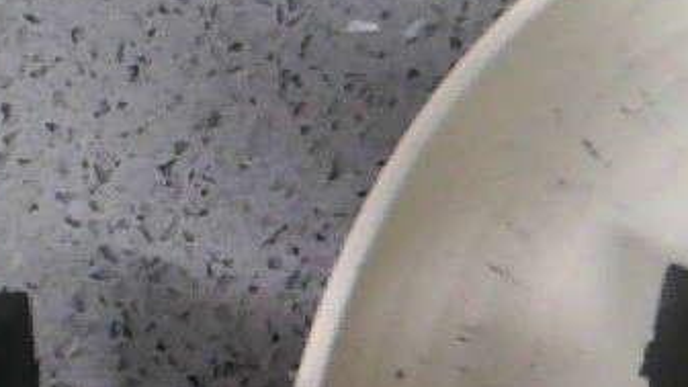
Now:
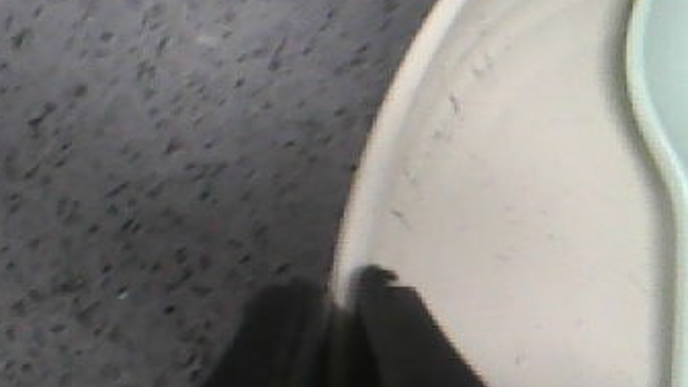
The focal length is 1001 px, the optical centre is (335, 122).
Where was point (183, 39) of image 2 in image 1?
[331, 26]
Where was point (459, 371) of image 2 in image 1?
on the gripper
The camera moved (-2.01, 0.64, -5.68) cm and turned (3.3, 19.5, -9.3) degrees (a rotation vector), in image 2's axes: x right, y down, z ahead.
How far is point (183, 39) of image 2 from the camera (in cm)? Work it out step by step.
In image 1: (331, 26)
Lens distortion: small
Without the rotation = (331, 26) rotated by (-3.3, -19.5, 9.3) degrees = (-10, 52)
Disparity in x = -10 − 183 = -193 px
Pixels from centre = -10 − 335 = -345 px
Depth = (focal length × move right − pixels from centre × move ahead) / disparity = (1001 × (-2.01) − (-345) × (-5.68)) / (-193) = (-2012.01 − 1959.6) / (-193) = -3971.61 / (-193) = 20.6 cm
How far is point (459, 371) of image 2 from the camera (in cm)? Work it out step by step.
In image 1: it moves with the camera, so can't triangulate
Estimated depth ≈ 9.8 cm
